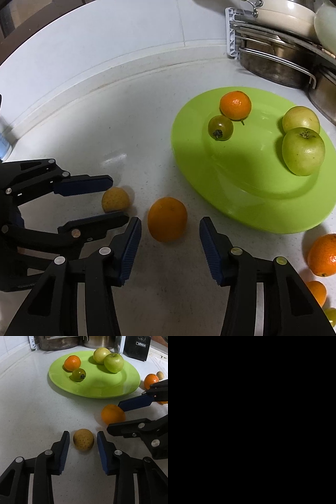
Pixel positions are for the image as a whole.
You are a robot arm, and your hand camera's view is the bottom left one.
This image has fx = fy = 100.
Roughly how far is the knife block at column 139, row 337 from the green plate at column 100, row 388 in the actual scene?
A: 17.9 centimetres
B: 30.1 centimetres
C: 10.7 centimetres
B: 30.1 centimetres
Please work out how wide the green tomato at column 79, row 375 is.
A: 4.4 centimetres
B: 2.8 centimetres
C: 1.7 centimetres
B: 2.8 centimetres
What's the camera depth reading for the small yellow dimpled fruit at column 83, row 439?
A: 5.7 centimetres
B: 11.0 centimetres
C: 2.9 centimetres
B: 11.0 centimetres
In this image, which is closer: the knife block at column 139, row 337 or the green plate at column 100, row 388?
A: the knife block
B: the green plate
B: the green plate
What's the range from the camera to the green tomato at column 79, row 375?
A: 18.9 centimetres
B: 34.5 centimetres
A: 18.9 centimetres
